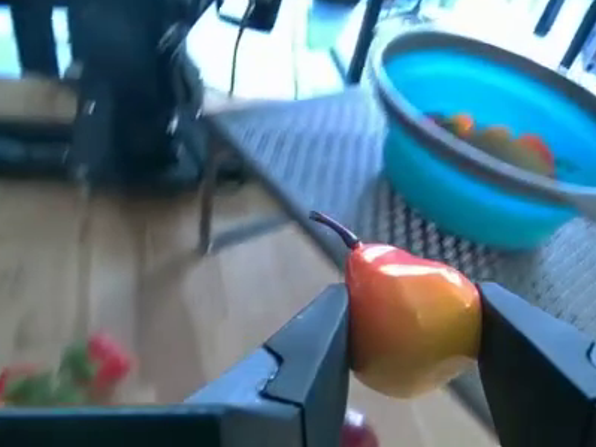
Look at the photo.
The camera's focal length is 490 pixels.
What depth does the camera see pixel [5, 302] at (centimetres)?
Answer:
38.1 centimetres
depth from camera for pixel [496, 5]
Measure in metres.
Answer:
3.713 metres
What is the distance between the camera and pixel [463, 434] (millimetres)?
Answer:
357 millimetres
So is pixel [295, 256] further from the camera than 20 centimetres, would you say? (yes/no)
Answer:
yes
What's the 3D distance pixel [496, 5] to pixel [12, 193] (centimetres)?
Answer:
414.4 centimetres
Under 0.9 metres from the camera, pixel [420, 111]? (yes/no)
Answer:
yes
